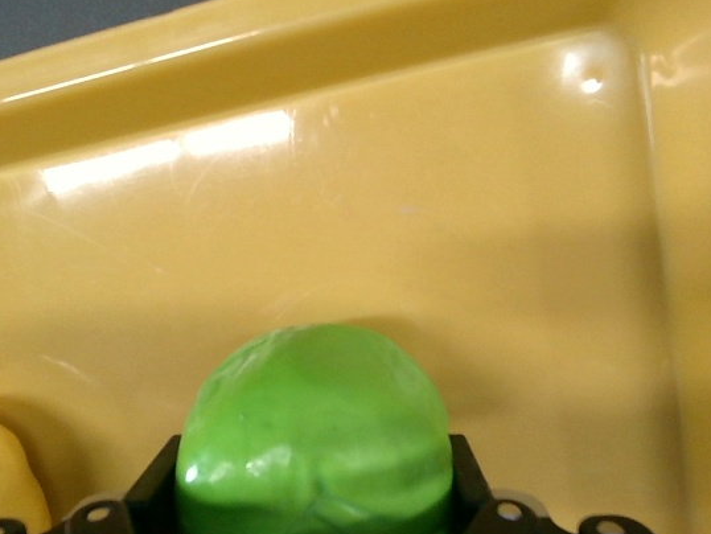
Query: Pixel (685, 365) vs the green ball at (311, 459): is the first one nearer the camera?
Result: No
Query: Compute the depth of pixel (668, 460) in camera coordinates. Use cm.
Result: 17.2
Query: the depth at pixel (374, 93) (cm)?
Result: 16.6
